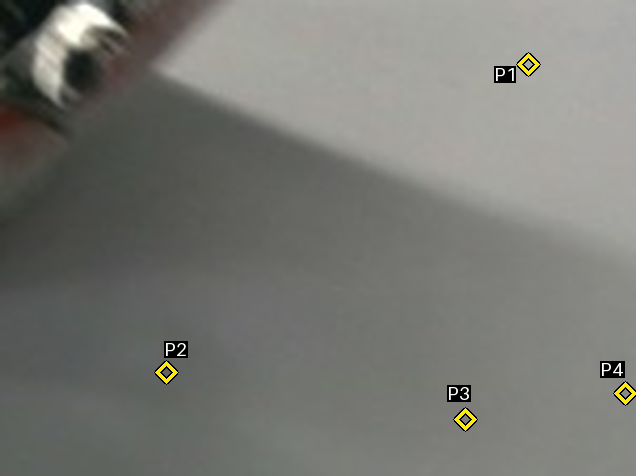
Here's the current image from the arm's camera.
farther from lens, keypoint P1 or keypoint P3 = keypoint P1
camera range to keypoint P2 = 20.9 centimetres
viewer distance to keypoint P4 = 19.2 centimetres
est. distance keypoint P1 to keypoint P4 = 10.1 centimetres
